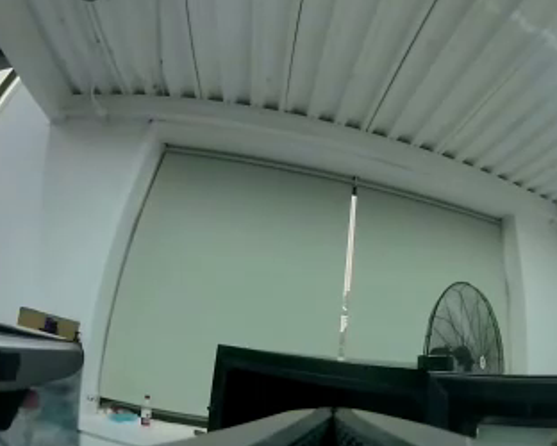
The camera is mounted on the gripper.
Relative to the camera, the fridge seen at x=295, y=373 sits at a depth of 32.2 centimetres.
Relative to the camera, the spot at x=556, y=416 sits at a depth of 9.0 centimetres.
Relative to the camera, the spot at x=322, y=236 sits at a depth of 213.4 centimetres.
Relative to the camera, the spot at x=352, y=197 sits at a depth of 230.1 centimetres.
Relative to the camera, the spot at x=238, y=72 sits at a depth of 201.7 centimetres.
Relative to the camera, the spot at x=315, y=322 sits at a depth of 185.8 centimetres.
